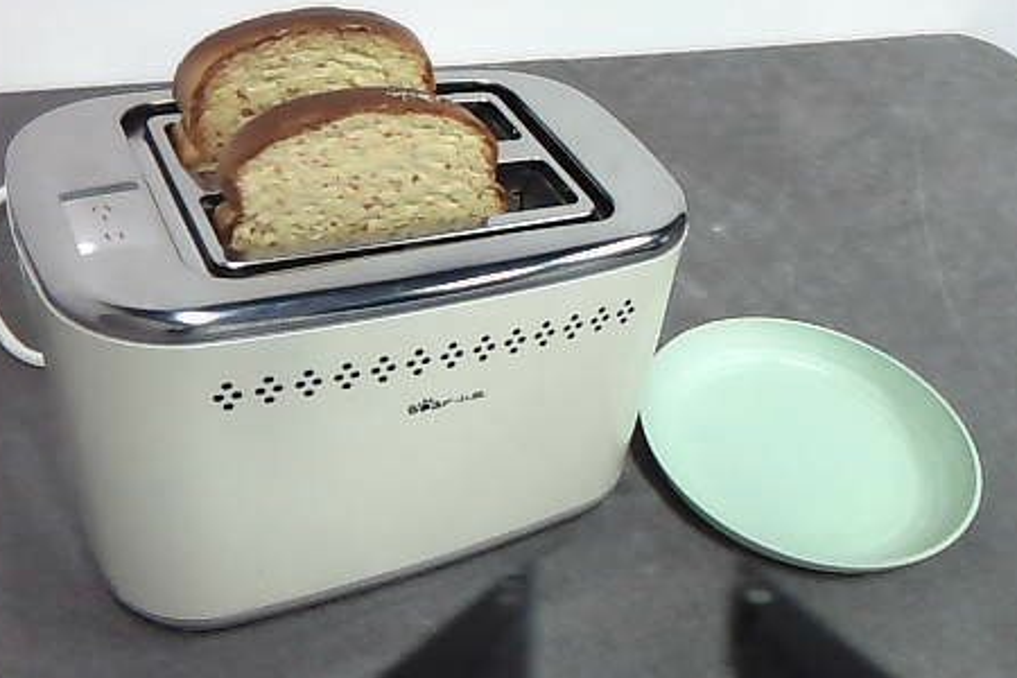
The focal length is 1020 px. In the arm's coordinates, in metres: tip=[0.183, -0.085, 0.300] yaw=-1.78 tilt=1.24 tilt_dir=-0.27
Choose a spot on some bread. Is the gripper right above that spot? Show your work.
Bread: at (364, 170)
Where the gripper would land: below the image
Error right in the image ≈ -0.081 m
Error up in the image ≈ 0.254 m
Image right, in the arm's axes = (cos(yaw), sin(yaw)) = (cos(-1.78), sin(-1.78)) = (-0.208, -0.978)
Image up, in the arm's axes = (-sin(yaw), cos(yaw)) = (0.978, -0.208)
Move = error right × image right + error up × image up = -0.081 × (-0.208, -0.978) + 0.254 × (0.978, -0.208) = (0.265, 0.026) m
Goal = tip + move = (0.183, -0.085) + (0.265, 0.026) = (0.448, -0.059) m
Distance to move = √(0.265² + 0.026²) = 0.266 m
Lined up (within 0.02 m)? 0.266 ≥ 0.02, so no
